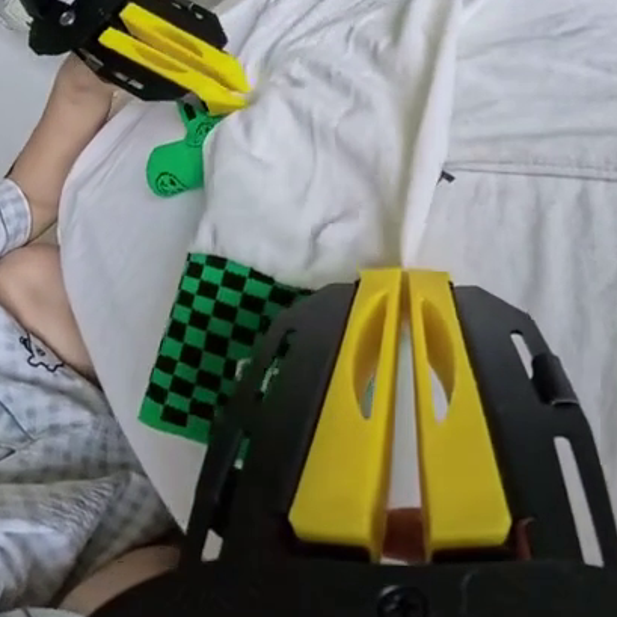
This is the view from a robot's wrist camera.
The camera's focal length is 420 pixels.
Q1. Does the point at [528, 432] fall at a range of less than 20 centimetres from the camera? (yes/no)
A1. yes

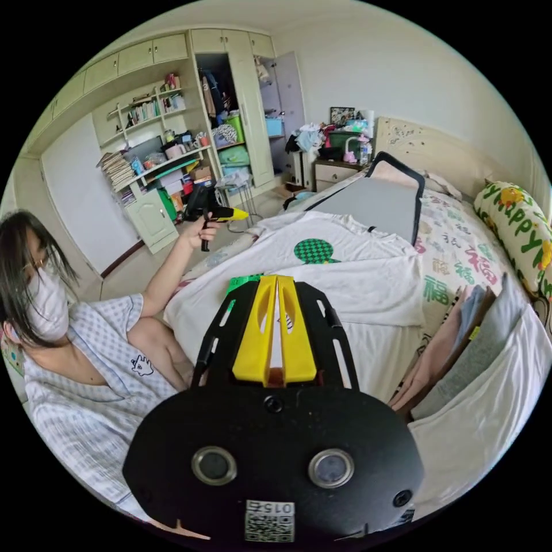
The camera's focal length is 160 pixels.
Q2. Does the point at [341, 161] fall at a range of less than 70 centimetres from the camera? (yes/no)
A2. no

